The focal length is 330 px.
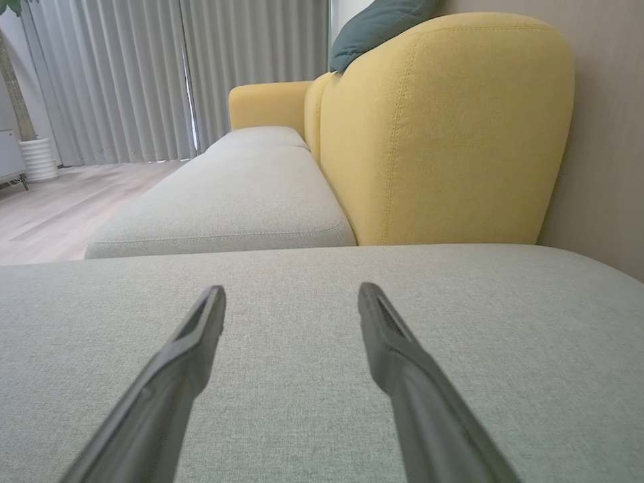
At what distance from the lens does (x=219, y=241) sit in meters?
0.623

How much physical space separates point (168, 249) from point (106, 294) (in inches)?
11.37

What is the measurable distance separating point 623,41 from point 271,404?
2.132 feet

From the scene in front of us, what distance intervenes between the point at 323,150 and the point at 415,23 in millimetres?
568

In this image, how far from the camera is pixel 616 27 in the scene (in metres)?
0.499

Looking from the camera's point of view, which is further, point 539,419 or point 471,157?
point 471,157

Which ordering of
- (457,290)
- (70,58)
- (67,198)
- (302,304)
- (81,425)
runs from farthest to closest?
(70,58), (67,198), (457,290), (302,304), (81,425)

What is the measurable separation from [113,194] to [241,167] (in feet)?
5.762

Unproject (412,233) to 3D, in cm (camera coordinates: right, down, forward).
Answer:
(15.6, -1.3, 59.8)

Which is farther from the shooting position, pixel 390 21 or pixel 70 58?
pixel 70 58

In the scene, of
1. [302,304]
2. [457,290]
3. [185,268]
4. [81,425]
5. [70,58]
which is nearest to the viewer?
[81,425]

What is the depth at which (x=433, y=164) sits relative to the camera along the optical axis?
555 mm

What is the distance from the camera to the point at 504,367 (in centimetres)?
24.9

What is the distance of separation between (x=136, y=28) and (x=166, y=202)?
346.2 cm

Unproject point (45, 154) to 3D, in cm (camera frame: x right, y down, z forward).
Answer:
(-250.9, -80.3, 278.2)

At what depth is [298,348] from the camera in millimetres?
259

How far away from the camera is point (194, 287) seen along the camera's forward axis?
346mm

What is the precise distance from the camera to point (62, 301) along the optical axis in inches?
12.63

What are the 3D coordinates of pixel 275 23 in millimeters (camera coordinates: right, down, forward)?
(-458, -2108, 3314)

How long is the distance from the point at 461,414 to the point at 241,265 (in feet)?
1.183

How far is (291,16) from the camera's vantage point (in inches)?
130.15

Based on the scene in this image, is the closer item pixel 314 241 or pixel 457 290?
pixel 457 290

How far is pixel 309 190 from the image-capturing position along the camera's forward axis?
832 mm
